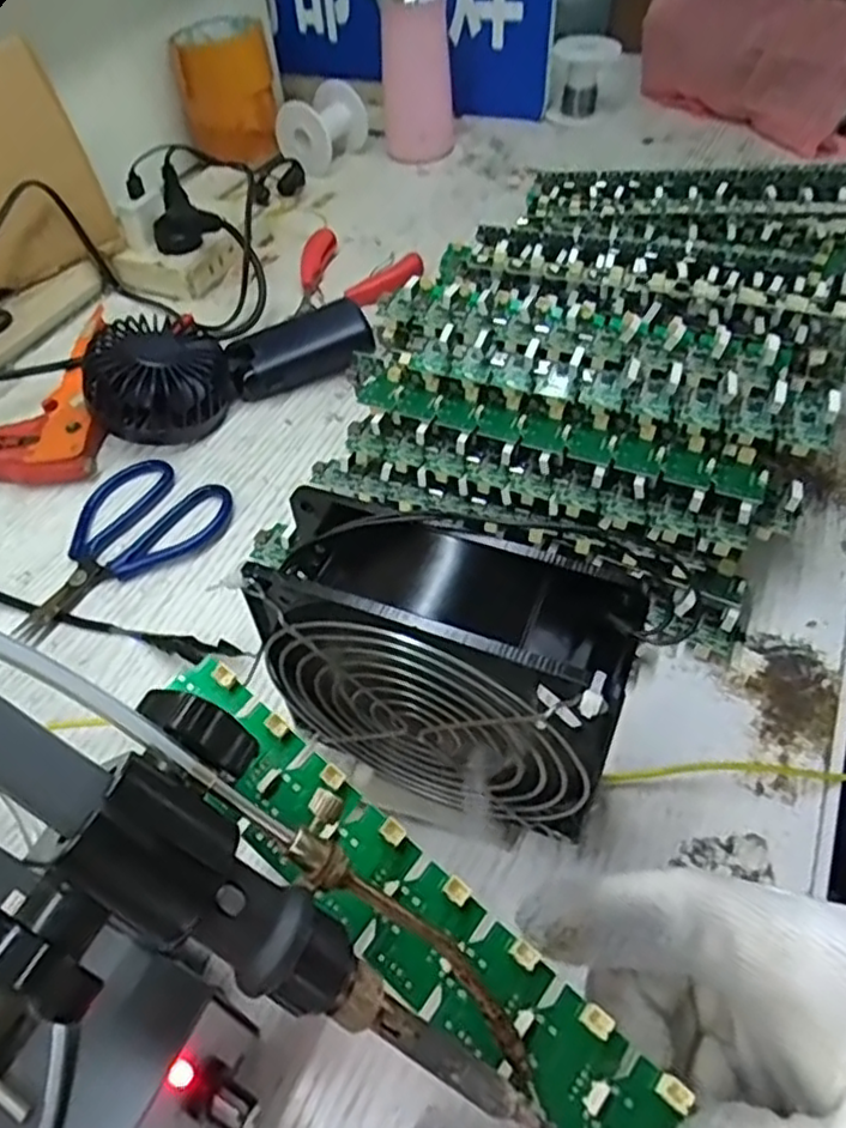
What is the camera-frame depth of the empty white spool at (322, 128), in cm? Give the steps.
Edges: (281, 153), (361, 99)
Real size across the view ≈ 9.3 cm
Size in pixels = √((361 - 281)² + (153 - 99)²) = 97 px
Focal length ≈ 760 px
Depth = focal length · real size / size in pixels = 760 · 9.3 / 97 = 72.9 cm
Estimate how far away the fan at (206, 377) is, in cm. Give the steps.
Edges: (81, 376), (373, 348)
Real size across the view ≈ 18.7 cm
Size in pixels = √((373 - 81)² + (376 - 348)²) = 293 px
Depth = focal length · real size / size in pixels = 760 · 18.7 / 293 = 48.5 cm
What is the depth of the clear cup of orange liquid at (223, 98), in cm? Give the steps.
Edges: (216, 17), (246, 163)
Real size across the view ≈ 14.0 cm
Size in pixels = √((246 - 216)² + (163 - 17)²) = 149 px
Depth = focal length · real size / size in pixels = 760 · 14.0 / 149 = 71.4 cm
